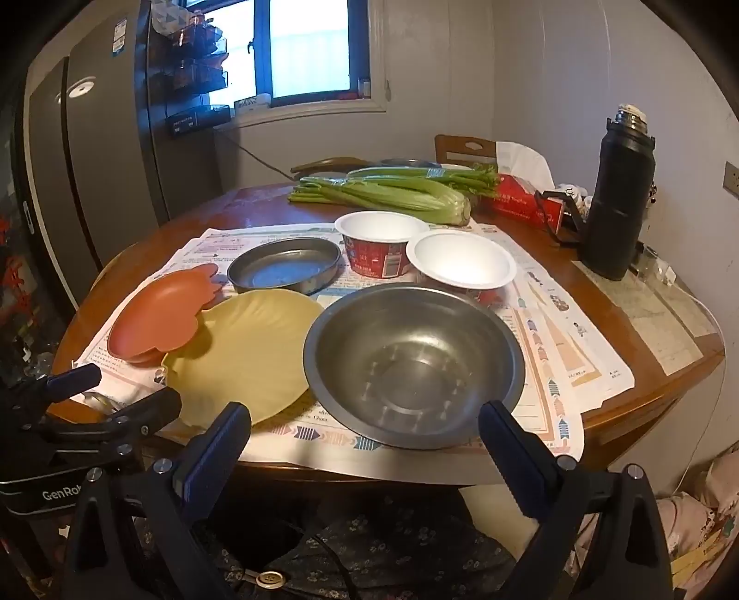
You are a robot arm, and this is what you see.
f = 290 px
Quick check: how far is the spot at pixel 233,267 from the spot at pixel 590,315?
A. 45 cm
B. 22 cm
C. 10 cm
A
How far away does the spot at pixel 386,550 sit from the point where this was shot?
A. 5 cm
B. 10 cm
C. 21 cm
C
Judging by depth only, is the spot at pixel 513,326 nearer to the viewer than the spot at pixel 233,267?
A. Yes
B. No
A
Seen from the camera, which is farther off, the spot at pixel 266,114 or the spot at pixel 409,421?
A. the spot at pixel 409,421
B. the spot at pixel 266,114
B
